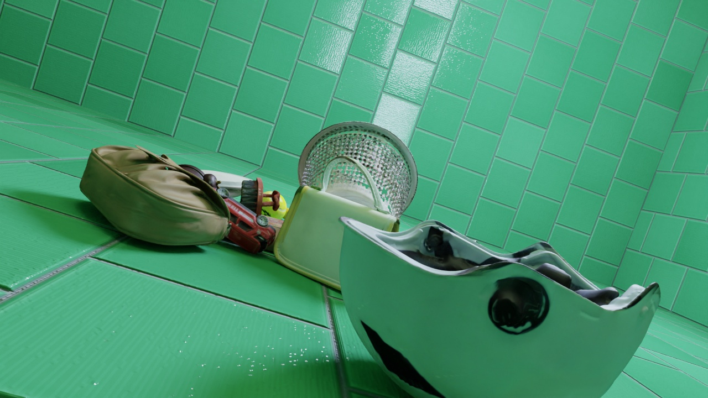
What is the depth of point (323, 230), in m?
0.690
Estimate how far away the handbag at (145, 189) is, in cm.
65.9
